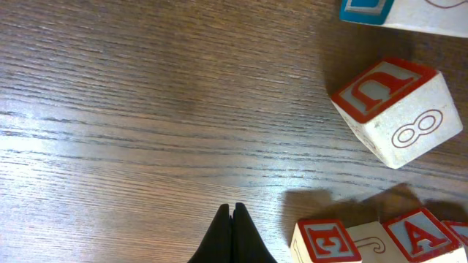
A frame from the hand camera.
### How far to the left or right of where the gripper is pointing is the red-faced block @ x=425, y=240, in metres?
0.118m to the right.

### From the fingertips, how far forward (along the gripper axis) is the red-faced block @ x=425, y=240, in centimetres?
Around 3.0cm.

